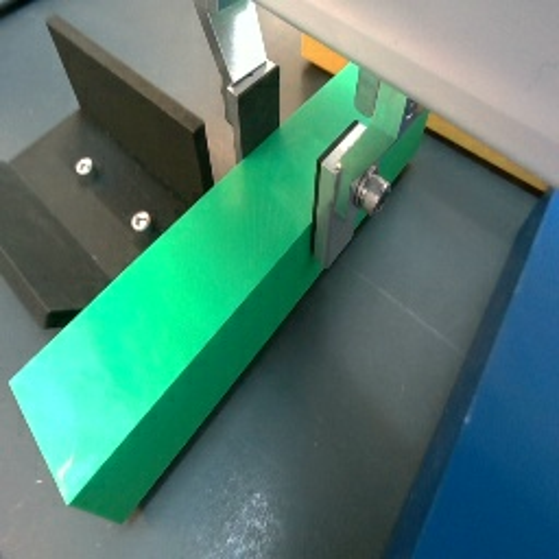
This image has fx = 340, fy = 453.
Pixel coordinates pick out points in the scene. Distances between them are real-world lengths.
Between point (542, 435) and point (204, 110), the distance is 0.22 m.
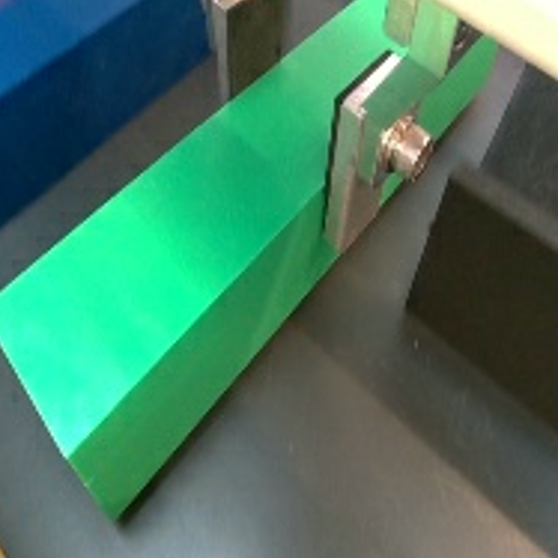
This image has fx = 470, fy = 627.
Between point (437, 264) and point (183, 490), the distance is 0.09 m.
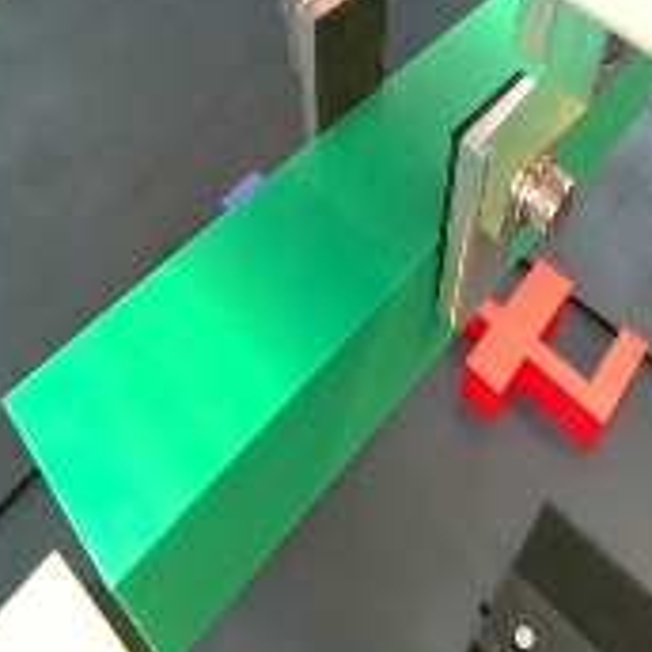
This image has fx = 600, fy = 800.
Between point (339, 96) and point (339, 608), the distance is 0.27 m.
